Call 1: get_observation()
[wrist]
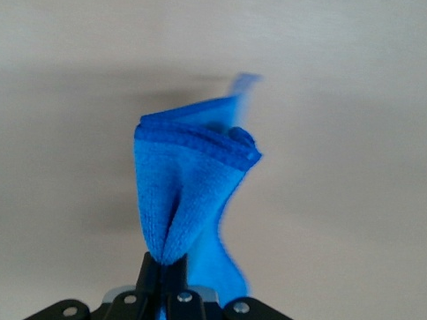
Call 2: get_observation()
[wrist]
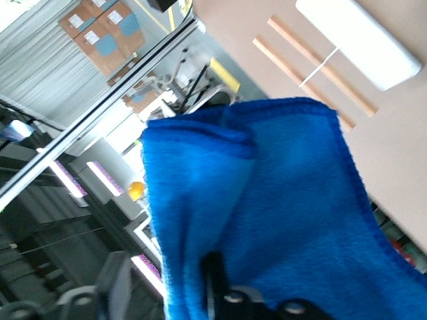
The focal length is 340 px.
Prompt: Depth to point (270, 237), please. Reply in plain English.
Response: 16.7cm from the camera.

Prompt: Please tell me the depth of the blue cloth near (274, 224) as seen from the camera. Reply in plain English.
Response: Estimated at 16.9cm.

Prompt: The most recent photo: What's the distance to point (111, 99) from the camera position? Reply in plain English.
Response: 106.8cm or so.

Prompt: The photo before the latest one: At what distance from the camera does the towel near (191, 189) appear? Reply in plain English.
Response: The towel near (191, 189) sits about 14.3cm away.

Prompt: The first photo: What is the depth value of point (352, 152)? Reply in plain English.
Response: 38.7cm from the camera.

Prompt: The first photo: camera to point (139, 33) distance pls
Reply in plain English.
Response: 34.9cm, roughly.

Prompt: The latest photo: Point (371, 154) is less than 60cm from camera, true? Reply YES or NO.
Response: NO.

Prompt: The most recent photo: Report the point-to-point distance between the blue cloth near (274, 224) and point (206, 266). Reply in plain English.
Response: About 4.2cm, straight-line.

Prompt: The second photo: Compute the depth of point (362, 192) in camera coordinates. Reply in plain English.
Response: Somewhere near 18.2cm.

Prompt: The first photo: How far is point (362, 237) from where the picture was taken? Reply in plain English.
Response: Somewhere near 41.9cm.

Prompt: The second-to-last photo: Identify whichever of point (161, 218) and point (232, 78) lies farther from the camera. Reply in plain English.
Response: Point (232, 78), by depth.

